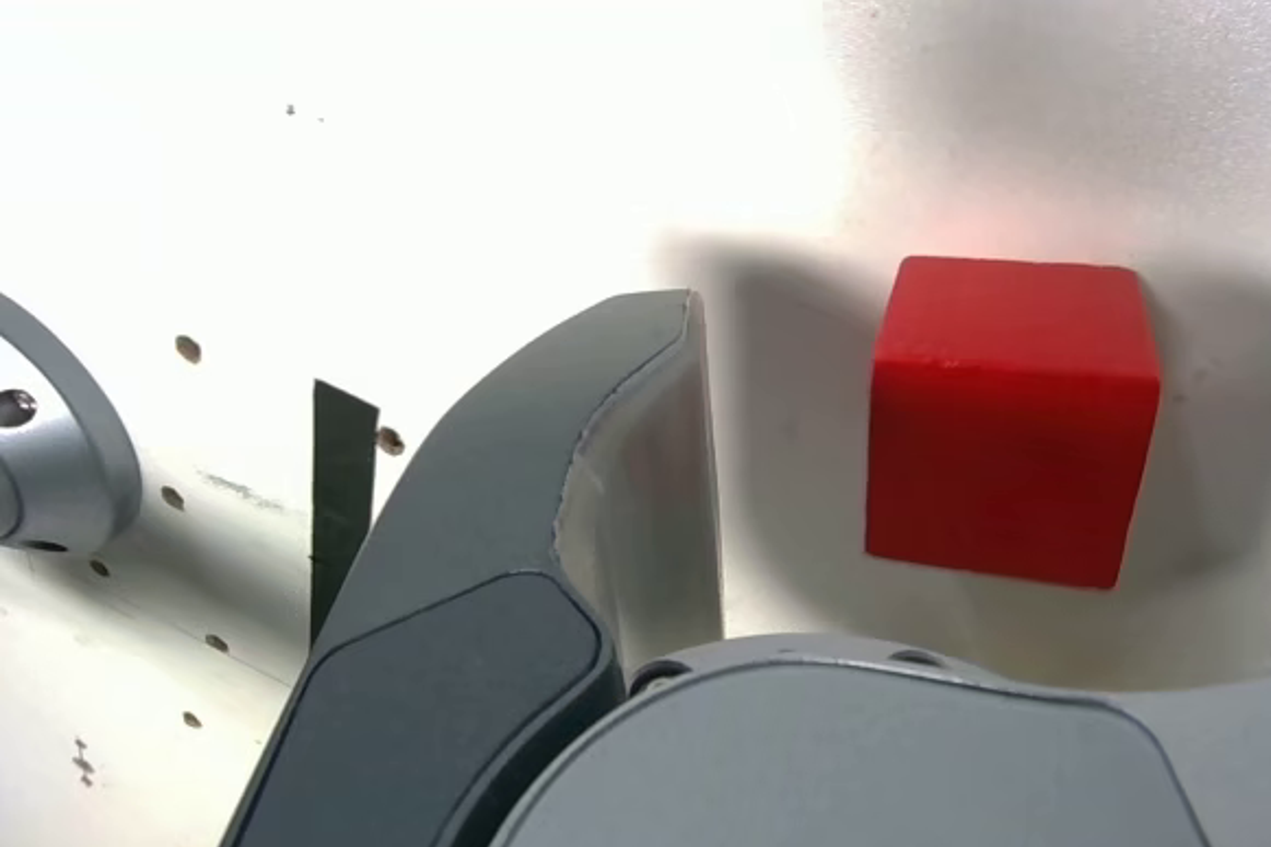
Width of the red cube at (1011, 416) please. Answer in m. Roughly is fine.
0.04 m
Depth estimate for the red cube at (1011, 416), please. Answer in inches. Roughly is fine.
5 in
